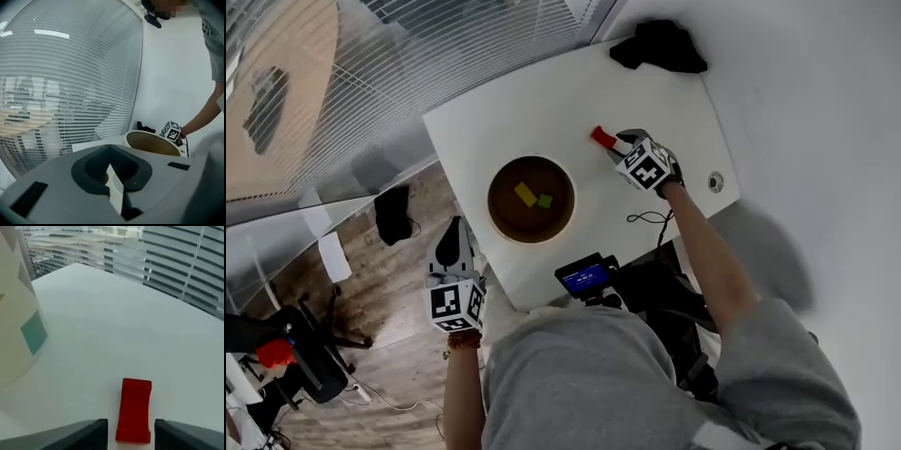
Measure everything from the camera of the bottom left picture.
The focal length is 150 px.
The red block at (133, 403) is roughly 2.9 cm across.
